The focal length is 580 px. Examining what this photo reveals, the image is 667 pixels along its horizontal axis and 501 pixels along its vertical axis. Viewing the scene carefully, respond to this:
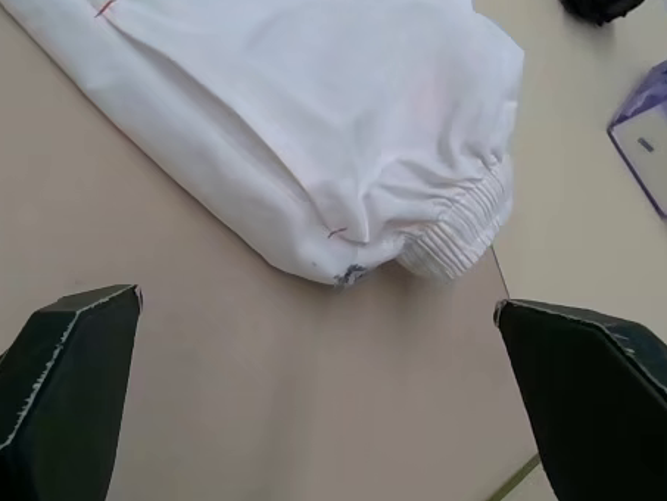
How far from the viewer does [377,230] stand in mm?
263

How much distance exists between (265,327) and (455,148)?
118mm

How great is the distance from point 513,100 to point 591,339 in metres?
0.245

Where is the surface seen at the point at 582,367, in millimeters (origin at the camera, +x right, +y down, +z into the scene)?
(33, 15, 80)

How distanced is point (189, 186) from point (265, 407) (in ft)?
0.317

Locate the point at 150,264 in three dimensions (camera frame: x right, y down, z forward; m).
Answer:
(-0.071, 0.005, 0.225)

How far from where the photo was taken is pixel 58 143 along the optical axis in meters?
0.216

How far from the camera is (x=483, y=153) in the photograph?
278 mm

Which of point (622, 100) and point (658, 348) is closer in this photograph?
point (658, 348)

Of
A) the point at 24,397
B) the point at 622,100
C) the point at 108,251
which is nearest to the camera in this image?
the point at 24,397

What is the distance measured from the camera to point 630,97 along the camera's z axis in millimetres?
508

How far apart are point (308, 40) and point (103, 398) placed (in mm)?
235

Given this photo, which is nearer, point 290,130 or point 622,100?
point 290,130

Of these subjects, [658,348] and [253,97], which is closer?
[658,348]

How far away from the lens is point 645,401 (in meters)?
0.068

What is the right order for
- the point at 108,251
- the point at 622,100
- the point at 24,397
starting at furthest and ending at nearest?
the point at 622,100 > the point at 108,251 > the point at 24,397

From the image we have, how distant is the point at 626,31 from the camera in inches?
22.29

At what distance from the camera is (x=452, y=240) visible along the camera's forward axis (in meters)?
0.269

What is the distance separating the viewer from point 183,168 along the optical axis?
0.238 meters

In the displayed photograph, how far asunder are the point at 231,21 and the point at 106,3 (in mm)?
56

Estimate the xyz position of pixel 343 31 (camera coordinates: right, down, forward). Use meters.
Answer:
(0.005, -0.104, 0.283)

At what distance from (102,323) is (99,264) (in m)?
0.143

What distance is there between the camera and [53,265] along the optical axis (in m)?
0.202
